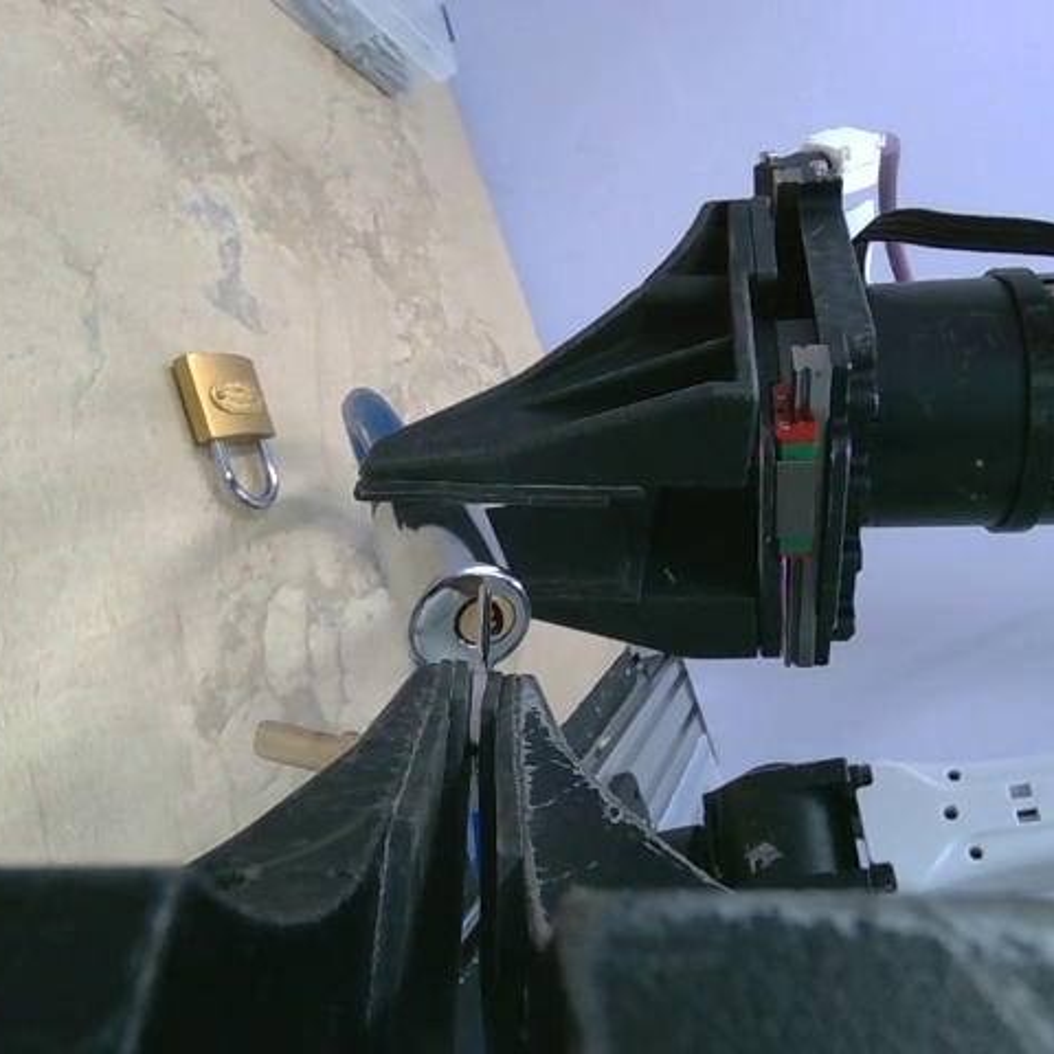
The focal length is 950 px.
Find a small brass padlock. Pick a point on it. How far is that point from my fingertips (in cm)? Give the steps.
Where the fingertips would meet: at (477, 690), depth ≈ 14.8 cm
Small brass padlock: at (225, 407), depth ≈ 33.4 cm
Ahead = object depth - fingertip depth = 33.4 - 14.8 = 18.6 cm
Right of the fingertips ≈ -10.0 cm
Down from the fingertips ≈ -7.0 cm
Distance = √(ahead² + right² + down²) = √(18.6² + (-10.0)² + (-7.0)²) = 22.2 cm
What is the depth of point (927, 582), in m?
0.686
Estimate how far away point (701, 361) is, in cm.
19.3
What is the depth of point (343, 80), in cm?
53.0
